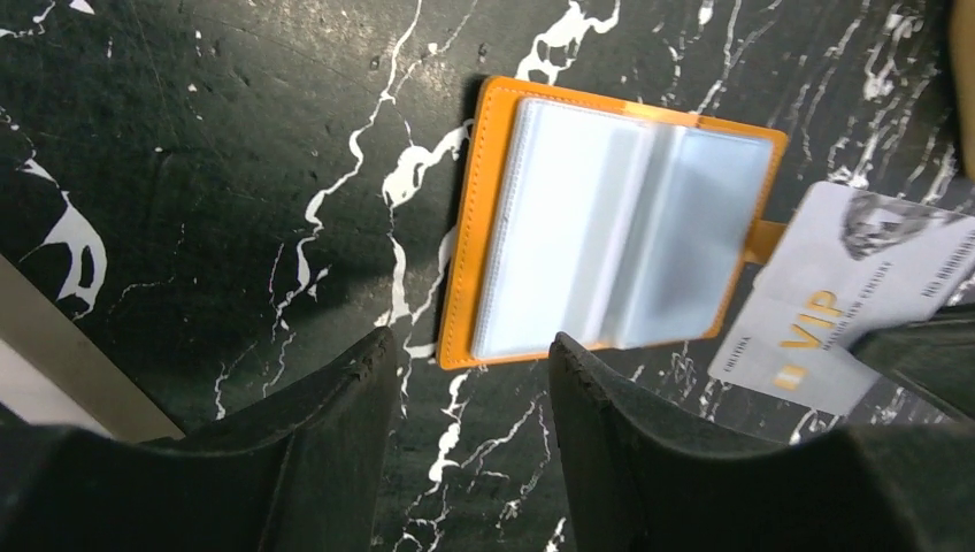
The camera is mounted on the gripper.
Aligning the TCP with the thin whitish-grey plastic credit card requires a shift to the right.
